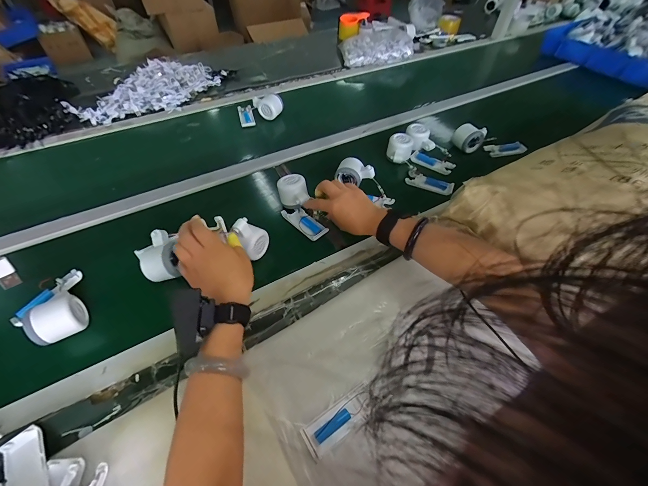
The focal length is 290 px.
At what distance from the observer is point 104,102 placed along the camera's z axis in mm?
818

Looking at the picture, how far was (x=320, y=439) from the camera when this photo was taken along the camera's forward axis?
347 millimetres

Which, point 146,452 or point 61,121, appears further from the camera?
point 61,121

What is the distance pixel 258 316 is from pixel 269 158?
40.5 centimetres

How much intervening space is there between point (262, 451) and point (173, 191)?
54.3 cm

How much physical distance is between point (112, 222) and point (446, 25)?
142.2 cm

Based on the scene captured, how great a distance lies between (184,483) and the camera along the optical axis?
239mm

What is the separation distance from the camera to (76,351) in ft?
1.460

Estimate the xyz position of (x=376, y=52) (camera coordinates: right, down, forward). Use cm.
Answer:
(18.3, -66.9, 101.1)

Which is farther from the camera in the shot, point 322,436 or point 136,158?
point 136,158

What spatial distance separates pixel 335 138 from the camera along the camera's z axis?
768 mm

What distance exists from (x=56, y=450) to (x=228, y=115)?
77.8 centimetres

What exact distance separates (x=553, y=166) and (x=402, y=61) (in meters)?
0.802

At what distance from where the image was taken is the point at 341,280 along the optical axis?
49.9 centimetres

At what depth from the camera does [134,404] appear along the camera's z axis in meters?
0.376

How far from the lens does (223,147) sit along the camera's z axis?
790 millimetres

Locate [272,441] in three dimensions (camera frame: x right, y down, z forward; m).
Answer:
(-0.063, 0.242, 0.350)

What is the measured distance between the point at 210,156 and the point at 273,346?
57.7cm

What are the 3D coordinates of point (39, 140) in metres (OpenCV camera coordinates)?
(-0.724, -0.260, 0.733)

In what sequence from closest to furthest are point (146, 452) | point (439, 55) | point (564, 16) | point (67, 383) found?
1. point (146, 452)
2. point (67, 383)
3. point (439, 55)
4. point (564, 16)

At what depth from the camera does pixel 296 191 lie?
563 mm

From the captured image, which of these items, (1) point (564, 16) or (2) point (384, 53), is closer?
(2) point (384, 53)

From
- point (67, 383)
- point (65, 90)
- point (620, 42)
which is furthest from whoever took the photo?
point (620, 42)
